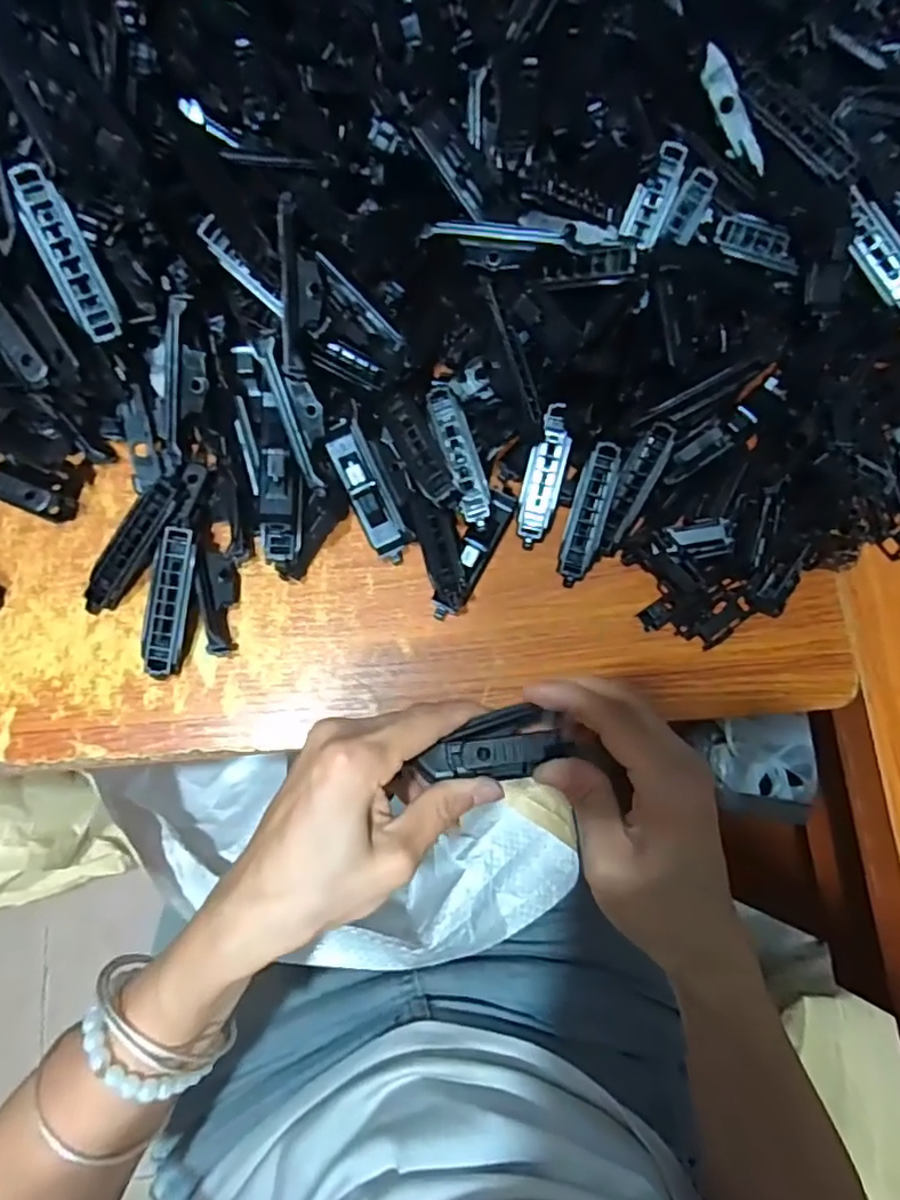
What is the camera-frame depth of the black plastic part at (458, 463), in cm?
33.7
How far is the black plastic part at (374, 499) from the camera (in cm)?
34.2
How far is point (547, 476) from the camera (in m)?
0.351
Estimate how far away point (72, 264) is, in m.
0.287
